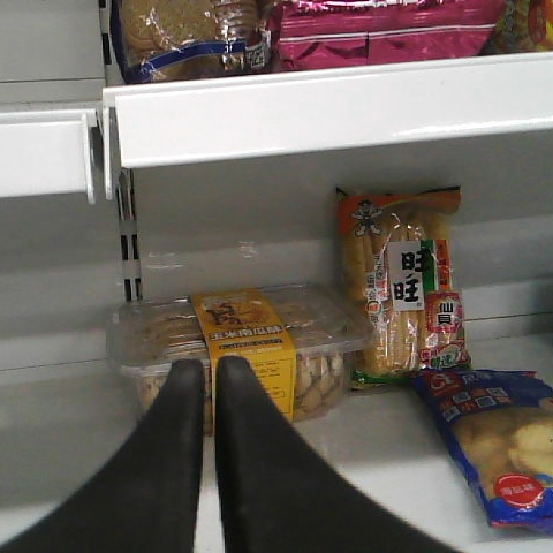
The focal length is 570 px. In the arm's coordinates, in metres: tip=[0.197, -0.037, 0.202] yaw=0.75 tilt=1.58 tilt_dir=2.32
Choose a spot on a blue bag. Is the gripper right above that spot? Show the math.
Blue bag: pixel (506, 442)
Spot straight below the gripper: (206, 403)
Gap right in the image ≈ 0.220 m
Gap up in the image ≈ 0.253 m (measured in the arm's xy plane; from this camera angle, the point appears below the landing spot)
Image right, in the arm's axes = (cos(yaw), sin(yaw)) = (cos(0.75), sin(0.75)) = (0.732, 0.682)
Image up, in the arm's axes = (-sin(yaw), cos(yaw)) = (-0.682, 0.732)
Move = gap right × image right + gap up × image up = 0.220 × (0.732, 0.682) + 0.253 × (-0.682, 0.732) = (-0.012, 0.335) m
New position = tip + move = (0.197, -0.037) + (-0.012, 0.335) = (0.185, 0.298) m
Distance to move = √((-0.012)² + 0.335²) = 0.335 m
Lined up (within 0.02 m)? 0.335 ≥ 0.02, so no
